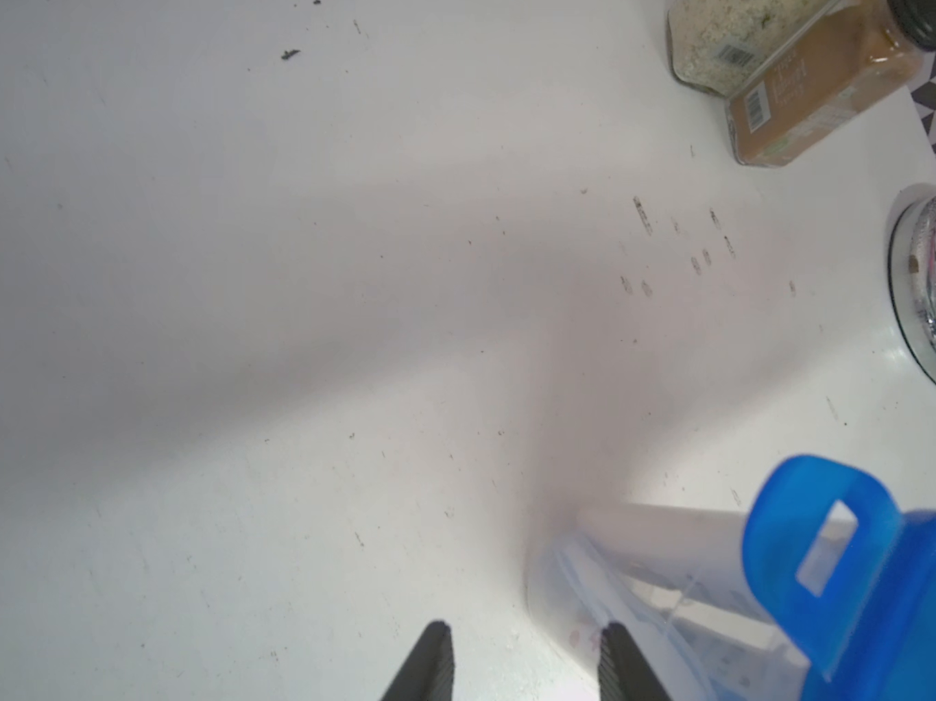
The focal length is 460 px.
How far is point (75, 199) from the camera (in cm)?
16.7
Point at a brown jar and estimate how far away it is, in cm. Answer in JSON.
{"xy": [856, 55], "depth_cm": 22.9}
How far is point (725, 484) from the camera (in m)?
0.256
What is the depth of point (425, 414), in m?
0.201
